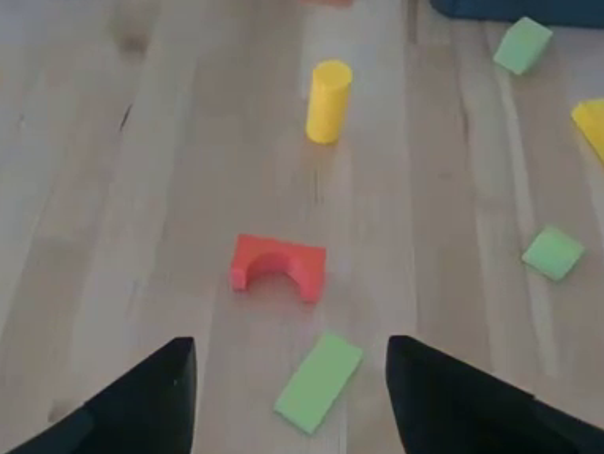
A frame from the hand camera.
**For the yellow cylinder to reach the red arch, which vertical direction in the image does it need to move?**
Down

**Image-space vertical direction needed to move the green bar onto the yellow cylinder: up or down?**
Up

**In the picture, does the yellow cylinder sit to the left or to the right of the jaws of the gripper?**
Right

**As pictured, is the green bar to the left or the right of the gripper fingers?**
Right

